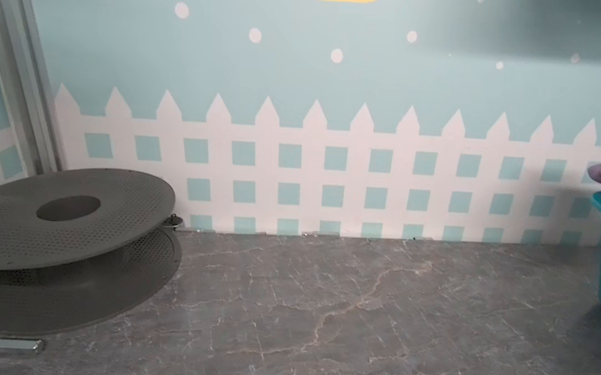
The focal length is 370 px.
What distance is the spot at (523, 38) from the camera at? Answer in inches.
Around 17.9 inches.

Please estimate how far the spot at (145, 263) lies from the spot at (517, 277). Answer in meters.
roughly 0.429 meters

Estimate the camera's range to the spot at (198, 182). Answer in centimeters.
Somewhere near 51.6 centimeters.

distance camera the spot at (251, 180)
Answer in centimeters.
That's 51.4 centimeters.

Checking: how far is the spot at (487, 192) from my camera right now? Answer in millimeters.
It's roughly 518 millimeters from the lens.

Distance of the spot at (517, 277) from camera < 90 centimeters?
Yes.

